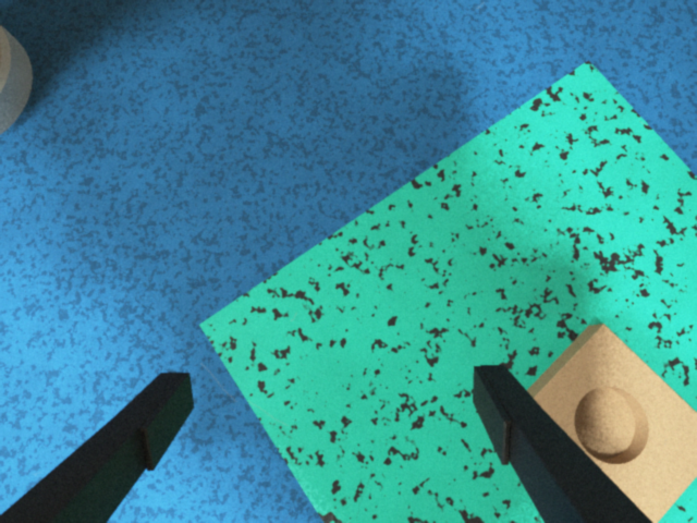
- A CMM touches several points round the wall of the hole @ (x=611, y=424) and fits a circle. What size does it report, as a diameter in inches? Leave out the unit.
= 1.4
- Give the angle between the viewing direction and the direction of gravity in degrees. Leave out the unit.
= 12
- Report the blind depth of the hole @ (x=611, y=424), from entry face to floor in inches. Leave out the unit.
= 0.4
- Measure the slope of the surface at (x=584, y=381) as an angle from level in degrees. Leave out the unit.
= 0
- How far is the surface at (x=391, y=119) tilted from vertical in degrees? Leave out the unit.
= 90
